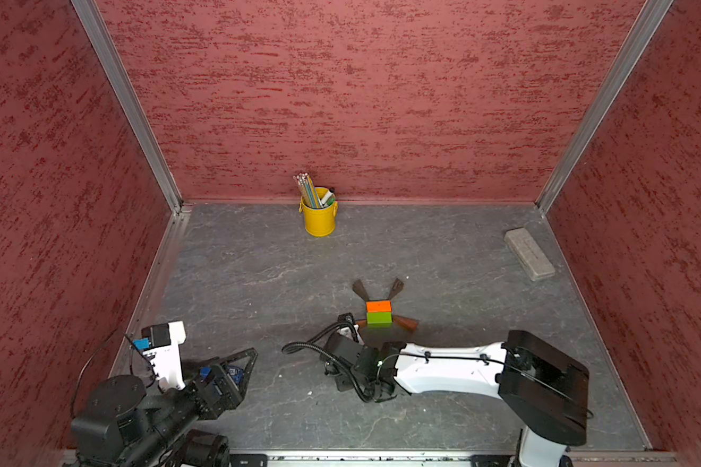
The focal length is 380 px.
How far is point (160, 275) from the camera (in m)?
1.100
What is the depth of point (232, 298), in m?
1.014
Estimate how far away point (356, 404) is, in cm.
84.7
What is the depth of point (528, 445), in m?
0.589
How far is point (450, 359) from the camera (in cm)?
54.6
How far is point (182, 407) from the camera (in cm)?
49.7
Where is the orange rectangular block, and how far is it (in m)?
(372, 306), 0.972 m
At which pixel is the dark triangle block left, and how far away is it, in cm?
(358, 286), 101.3 cm
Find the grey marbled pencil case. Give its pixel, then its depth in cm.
(524, 248), 108.6 cm
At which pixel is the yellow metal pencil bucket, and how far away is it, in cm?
(319, 222), 111.9 cm
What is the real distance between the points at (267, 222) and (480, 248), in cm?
64.4
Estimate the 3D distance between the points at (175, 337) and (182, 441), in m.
0.268
